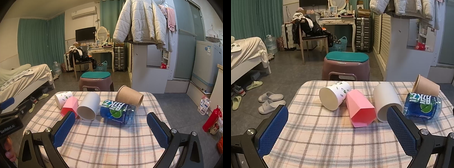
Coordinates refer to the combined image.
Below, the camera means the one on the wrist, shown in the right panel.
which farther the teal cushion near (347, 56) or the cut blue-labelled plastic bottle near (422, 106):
teal cushion
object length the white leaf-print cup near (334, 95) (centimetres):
9.8
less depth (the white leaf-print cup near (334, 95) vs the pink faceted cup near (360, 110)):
pink faceted cup
